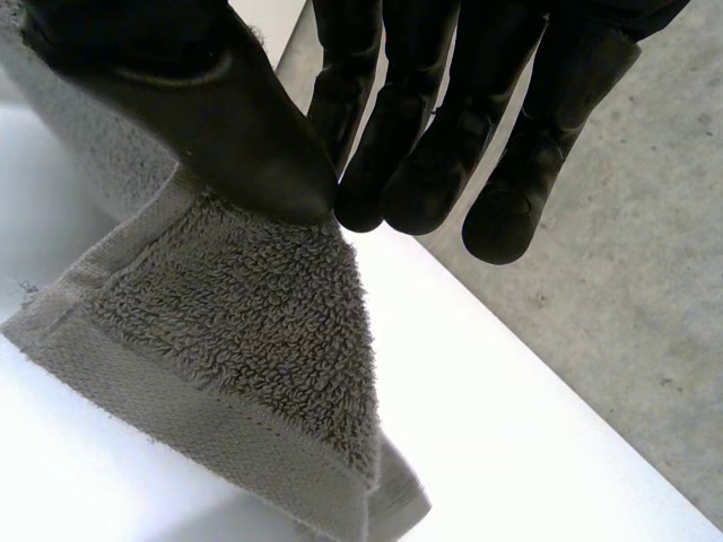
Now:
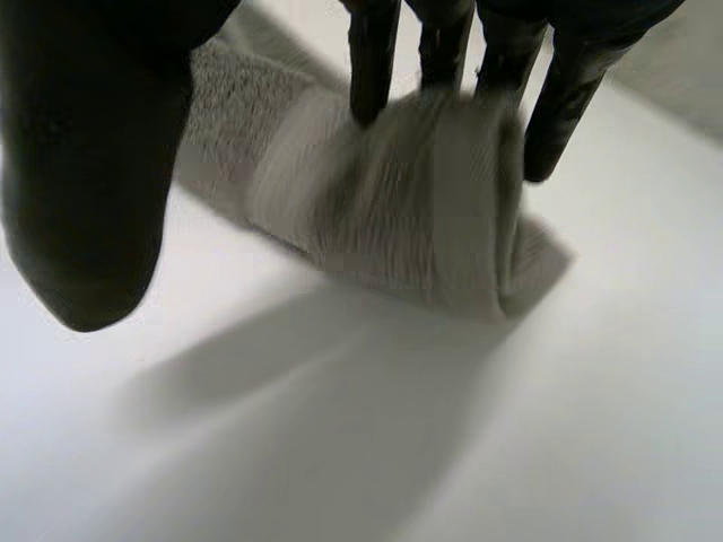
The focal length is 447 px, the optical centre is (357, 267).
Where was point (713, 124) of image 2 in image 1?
[565, 373]
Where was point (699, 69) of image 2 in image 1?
[557, 332]
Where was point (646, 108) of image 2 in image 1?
[522, 353]
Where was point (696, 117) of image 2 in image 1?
[555, 365]
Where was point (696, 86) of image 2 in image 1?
[555, 343]
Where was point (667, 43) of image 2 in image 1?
[538, 308]
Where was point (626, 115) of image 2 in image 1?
[505, 360]
